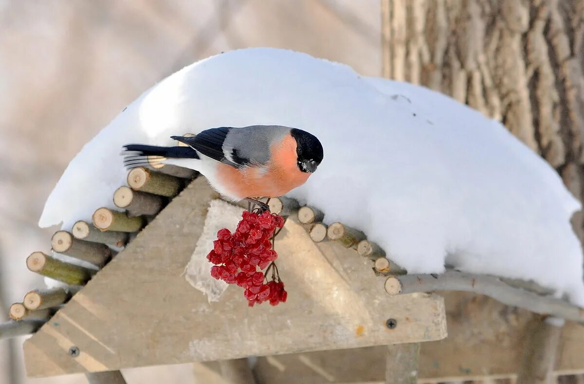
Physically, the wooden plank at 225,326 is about 35.5 centimetres in length.
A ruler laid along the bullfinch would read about 14.0 centimetres.
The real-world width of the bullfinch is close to 5.1 centimetres.
